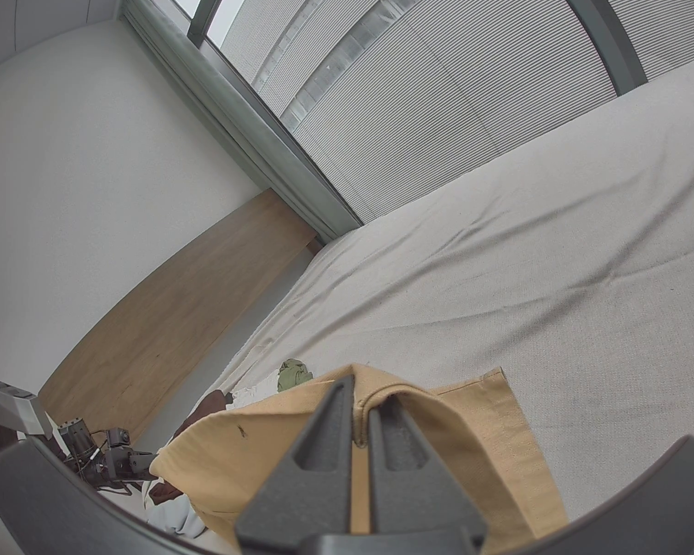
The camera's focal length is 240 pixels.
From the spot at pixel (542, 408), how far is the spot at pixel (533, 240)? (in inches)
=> My estimate is 9.9 in.
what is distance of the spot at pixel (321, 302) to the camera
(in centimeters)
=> The depth is 73.0 cm.
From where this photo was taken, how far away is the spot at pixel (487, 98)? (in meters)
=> 0.633 m or so.
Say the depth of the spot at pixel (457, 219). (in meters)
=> Roughly 0.534 m from the viewpoint.
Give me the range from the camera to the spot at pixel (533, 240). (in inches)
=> I'd say 11.8 in.
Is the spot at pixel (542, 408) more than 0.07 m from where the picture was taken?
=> Yes.
